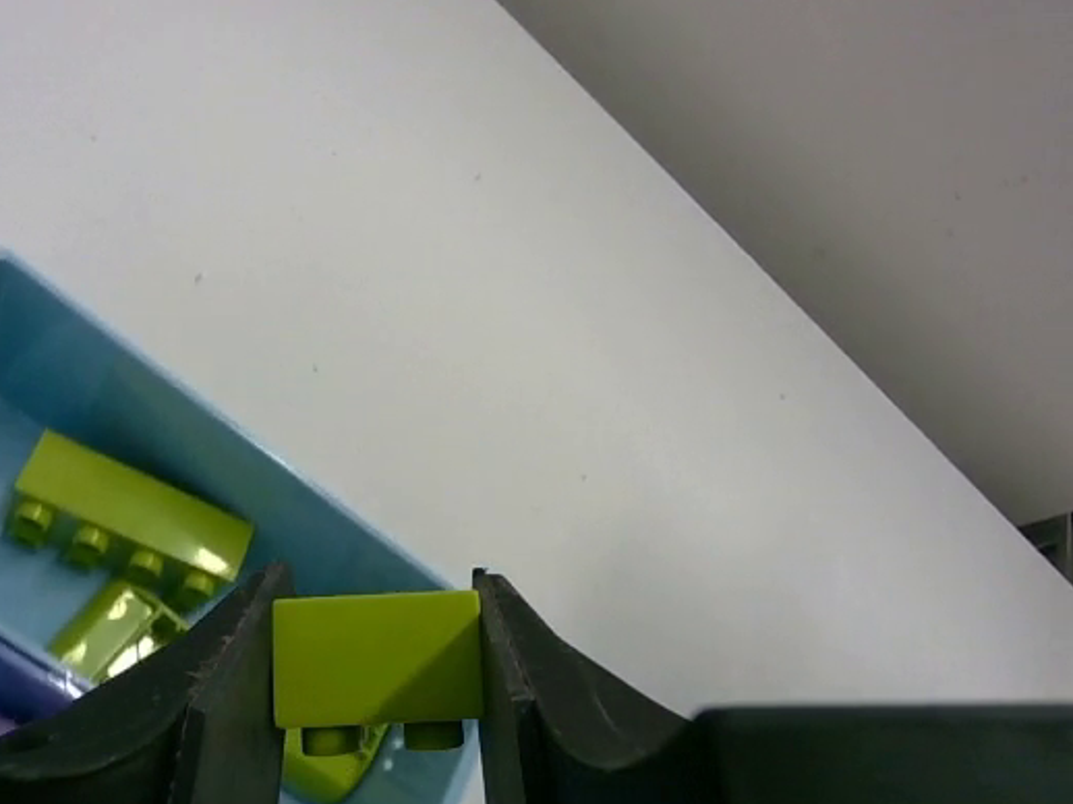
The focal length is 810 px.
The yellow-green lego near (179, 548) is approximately 1.1 inches in width.
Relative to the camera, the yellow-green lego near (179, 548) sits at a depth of 8.9 inches.
